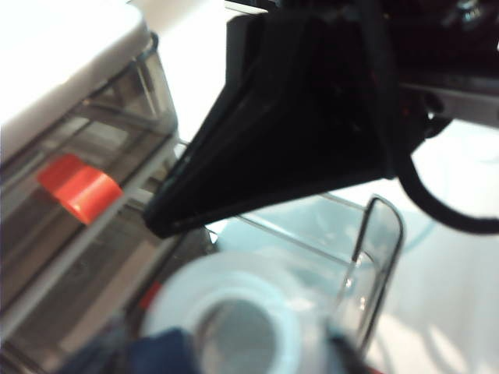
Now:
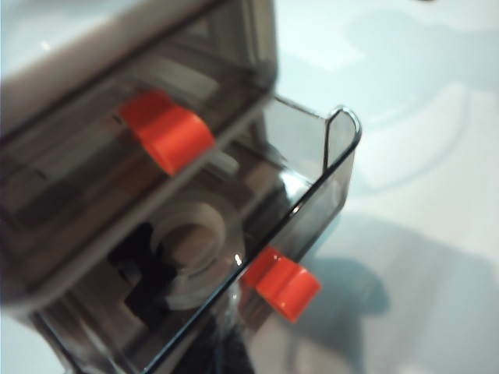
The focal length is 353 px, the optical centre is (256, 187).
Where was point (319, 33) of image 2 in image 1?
hidden
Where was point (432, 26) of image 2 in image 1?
hidden
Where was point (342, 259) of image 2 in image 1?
hidden
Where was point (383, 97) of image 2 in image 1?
hidden
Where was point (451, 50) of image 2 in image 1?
hidden
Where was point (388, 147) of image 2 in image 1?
hidden
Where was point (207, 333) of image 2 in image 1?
on the gripper
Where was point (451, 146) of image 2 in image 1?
hidden
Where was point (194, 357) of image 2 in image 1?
on the gripper
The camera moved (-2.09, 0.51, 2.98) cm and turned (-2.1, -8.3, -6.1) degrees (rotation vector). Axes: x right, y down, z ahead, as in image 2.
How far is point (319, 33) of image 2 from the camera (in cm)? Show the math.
Match in image 1: hidden, so can't triangulate
Estimated depth ≈ 36.0 cm
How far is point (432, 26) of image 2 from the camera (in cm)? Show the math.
Match in image 1: hidden, so can't triangulate
Estimated depth ≈ 34.5 cm
